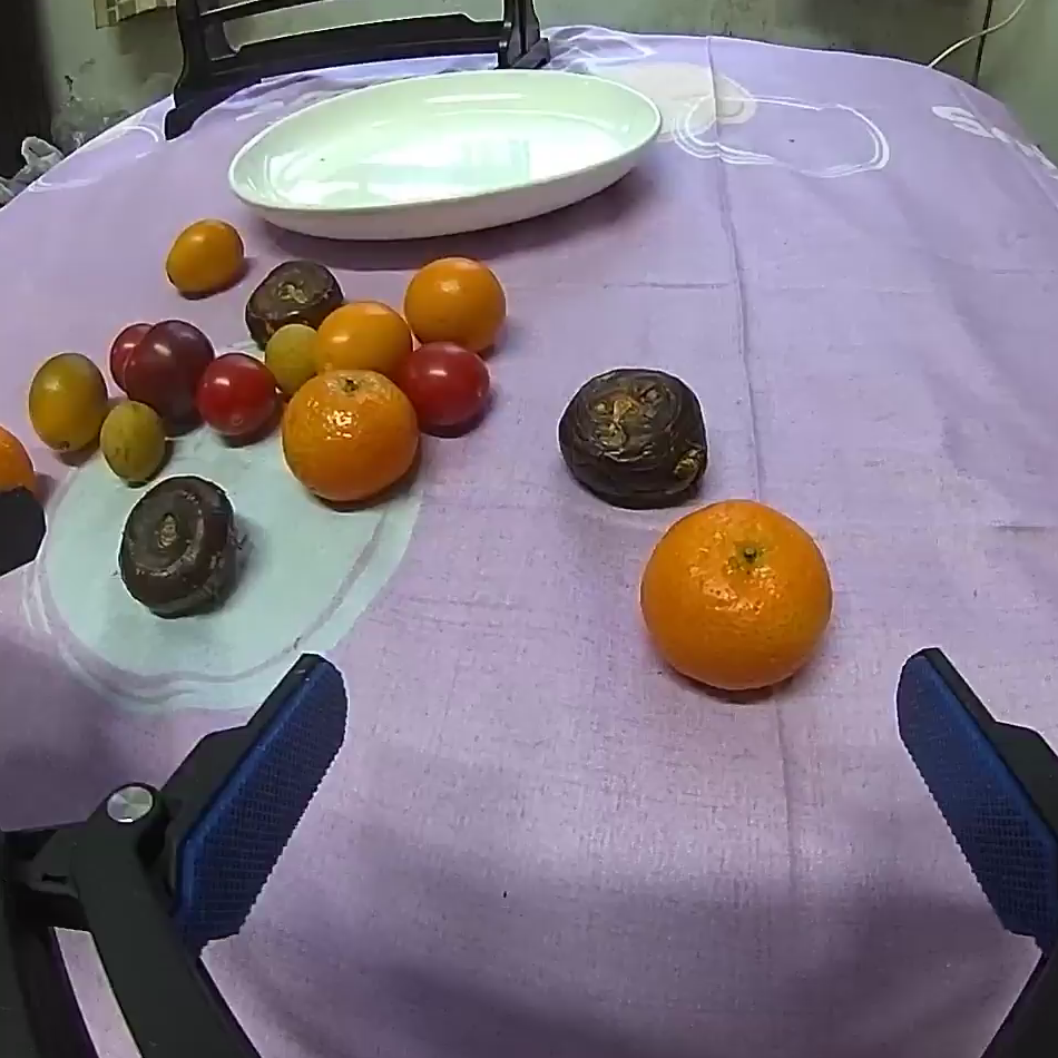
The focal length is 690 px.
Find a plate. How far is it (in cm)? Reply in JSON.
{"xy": [495, 145], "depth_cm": 40.3}
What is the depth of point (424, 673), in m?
0.16
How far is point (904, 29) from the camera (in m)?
0.94
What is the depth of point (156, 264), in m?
0.32
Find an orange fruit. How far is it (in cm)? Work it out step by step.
Position in the image: (735, 588)
Endpoints: (651, 553), (820, 637)
Size in pixels = √((820 − 651)² + (637 − 553)²) = 189 px
Actual size ≈ 4.4 cm
Depth = focal length × actual size ÷ size in pixels = 690 × 4.4 ÷ 189 = 16.1 cm
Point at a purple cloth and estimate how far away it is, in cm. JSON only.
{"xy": [575, 900], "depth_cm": 12.6}
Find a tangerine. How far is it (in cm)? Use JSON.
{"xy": [451, 296], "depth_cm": 23.4}
